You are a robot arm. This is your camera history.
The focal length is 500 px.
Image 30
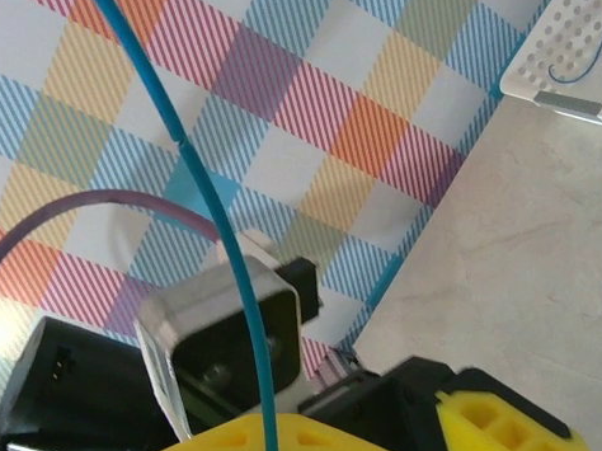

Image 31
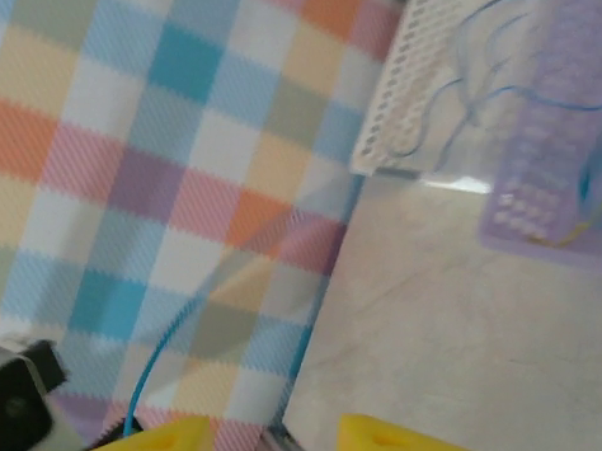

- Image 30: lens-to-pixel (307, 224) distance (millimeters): 699
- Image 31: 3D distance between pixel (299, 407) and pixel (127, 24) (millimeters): 577
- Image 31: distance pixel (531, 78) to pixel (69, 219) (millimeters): 546
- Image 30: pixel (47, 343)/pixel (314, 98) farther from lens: pixel (314, 98)
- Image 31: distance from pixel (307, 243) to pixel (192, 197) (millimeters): 198
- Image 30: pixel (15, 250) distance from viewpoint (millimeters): 597
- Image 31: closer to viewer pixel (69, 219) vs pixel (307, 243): pixel (69, 219)
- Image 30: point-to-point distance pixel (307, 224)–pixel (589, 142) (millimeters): 340
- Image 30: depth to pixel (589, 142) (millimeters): 528
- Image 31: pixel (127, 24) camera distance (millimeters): 649
